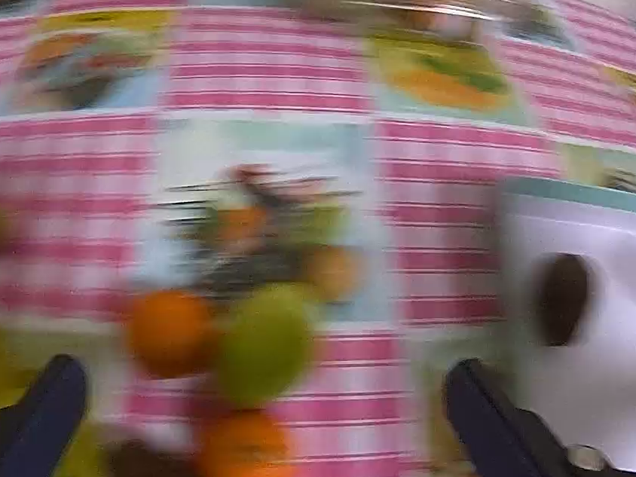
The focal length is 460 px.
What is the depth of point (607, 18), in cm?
37.1
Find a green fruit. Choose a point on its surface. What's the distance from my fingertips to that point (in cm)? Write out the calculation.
Where the fingertips would meet: pixel (260, 345), depth ≈ 13.1 cm
Green fruit: pixel (264, 354), depth ≈ 15.7 cm
Ahead = object depth − fingertip depth = 15.7 − 13.1 = 2.6 cm
Right of the fingertips ≈ 0.1 cm
Down from the fingertips ≈ 1.0 cm
Distance = √(ahead² + right² + down²) = √(2.6² + 0.1² + 1.0²) = 2.8 cm
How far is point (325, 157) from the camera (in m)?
0.244
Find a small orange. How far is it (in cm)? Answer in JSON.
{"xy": [243, 460], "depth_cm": 14.1}
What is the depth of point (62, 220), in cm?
22.2
